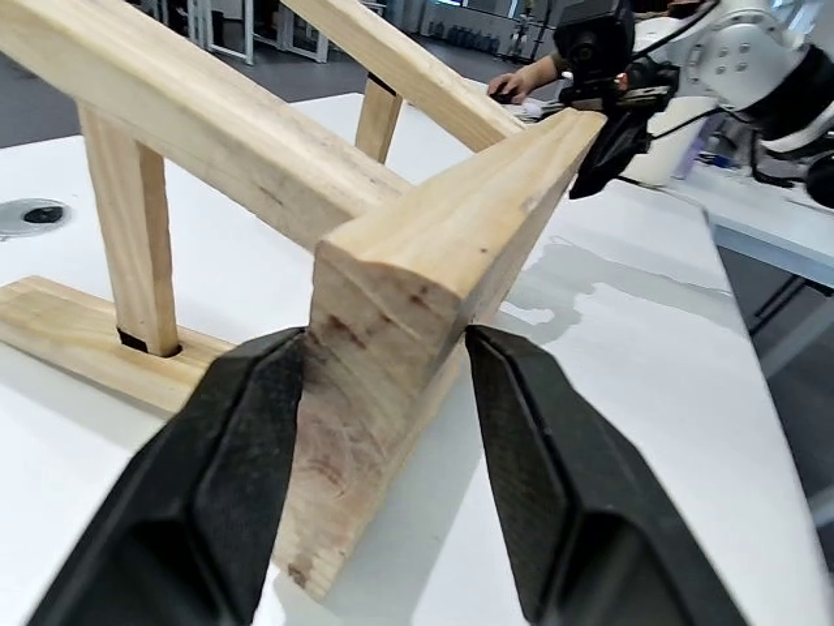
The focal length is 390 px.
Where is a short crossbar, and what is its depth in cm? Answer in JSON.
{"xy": [130, 248], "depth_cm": 16.3}
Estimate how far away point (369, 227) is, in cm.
8.4
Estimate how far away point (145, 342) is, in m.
0.193
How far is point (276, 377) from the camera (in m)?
0.078
